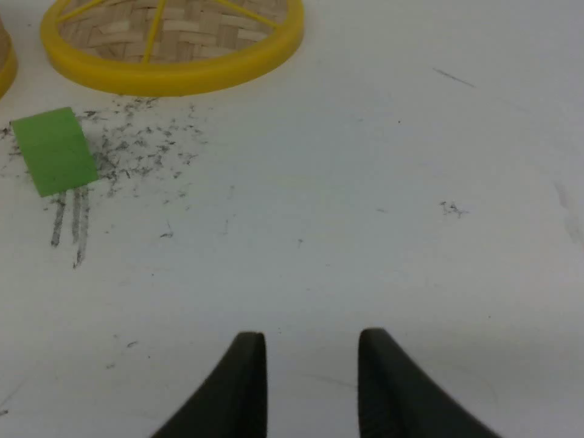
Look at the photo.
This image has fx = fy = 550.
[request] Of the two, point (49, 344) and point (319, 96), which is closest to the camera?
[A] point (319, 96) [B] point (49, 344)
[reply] [B] point (49, 344)
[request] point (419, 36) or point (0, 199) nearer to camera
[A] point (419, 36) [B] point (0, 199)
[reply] [B] point (0, 199)
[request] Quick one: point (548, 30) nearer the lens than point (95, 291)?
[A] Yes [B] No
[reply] [B] No
